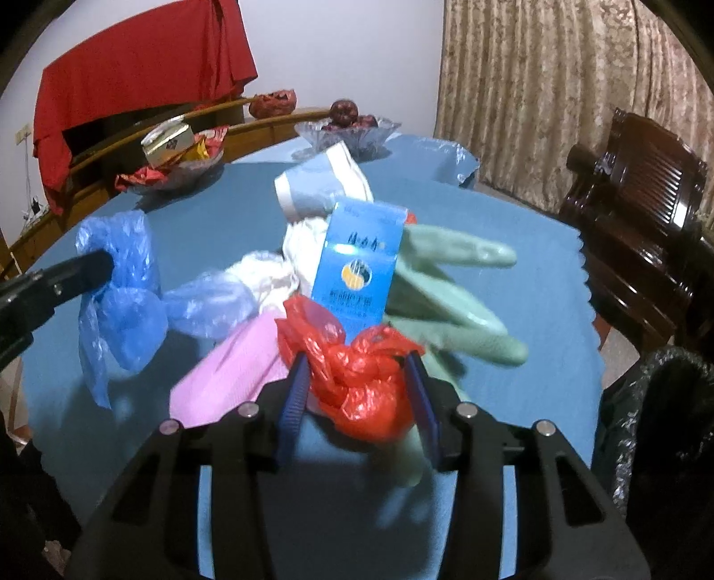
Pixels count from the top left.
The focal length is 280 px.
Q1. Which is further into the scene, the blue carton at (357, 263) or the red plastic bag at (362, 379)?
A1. The blue carton.

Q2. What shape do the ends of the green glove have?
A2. The glove has long finger shapes with rounded tips.

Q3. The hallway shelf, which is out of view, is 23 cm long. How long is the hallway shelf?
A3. 23 cm

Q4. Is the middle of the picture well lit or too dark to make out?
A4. Well lit

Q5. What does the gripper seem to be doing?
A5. It seems to be picking up or sorting items from a pile on a table.

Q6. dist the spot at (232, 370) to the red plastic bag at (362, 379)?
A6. Around 0.069 metres.

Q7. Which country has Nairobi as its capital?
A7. Nairobi is the capital of Kenya.

